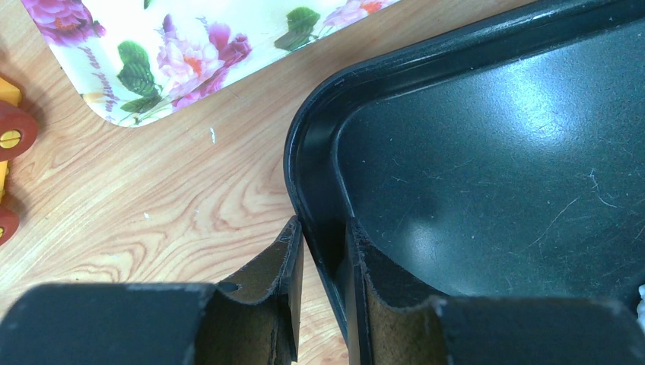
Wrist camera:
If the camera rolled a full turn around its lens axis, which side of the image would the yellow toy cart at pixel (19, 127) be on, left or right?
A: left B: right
A
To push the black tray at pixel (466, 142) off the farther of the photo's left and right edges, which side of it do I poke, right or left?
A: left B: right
B
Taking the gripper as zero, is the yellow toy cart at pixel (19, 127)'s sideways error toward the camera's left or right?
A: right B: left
B
